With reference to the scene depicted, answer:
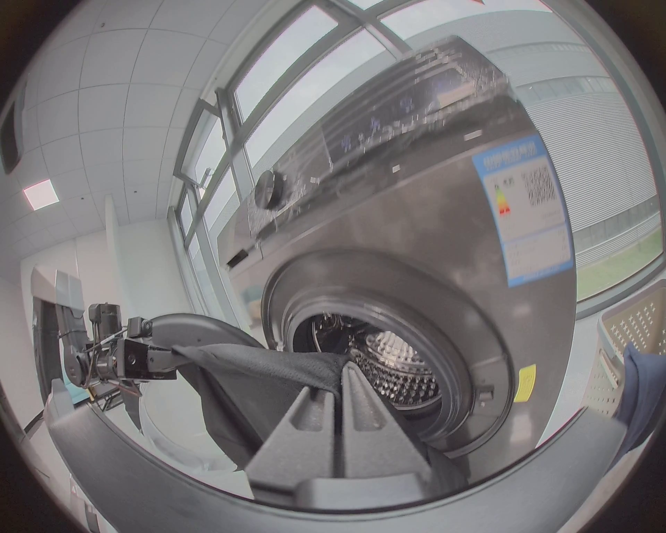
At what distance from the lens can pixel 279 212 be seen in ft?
0.77

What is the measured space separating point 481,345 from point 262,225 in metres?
0.32

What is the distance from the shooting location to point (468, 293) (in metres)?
0.14

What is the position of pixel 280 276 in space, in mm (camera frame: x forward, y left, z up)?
(292, 89, -17)

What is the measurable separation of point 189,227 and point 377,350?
352.4 centimetres

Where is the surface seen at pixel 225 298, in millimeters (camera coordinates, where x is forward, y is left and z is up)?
(2385, 1586, -480)

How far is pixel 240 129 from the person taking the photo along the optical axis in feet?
4.28

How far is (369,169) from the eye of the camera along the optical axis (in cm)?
15.5

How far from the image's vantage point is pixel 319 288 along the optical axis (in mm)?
254

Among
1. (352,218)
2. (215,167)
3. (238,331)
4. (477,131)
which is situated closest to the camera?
(477,131)

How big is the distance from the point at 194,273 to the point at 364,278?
13.369 feet

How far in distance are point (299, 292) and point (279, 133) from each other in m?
1.42

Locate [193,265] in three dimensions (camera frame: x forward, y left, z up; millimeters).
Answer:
(3085, 2840, -1)

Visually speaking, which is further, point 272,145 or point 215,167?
point 215,167

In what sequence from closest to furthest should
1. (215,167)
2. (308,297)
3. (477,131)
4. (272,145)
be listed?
(477,131)
(308,297)
(272,145)
(215,167)

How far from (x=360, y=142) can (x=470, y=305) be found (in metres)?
0.18

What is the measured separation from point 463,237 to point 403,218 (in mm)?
54

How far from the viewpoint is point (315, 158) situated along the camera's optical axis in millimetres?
184

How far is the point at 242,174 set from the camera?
1.37 m

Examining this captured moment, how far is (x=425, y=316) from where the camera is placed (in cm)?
17.5

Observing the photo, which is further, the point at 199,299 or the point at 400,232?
the point at 199,299

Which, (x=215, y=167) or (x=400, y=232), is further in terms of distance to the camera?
(x=215, y=167)

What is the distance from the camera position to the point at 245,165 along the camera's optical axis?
1.41 meters
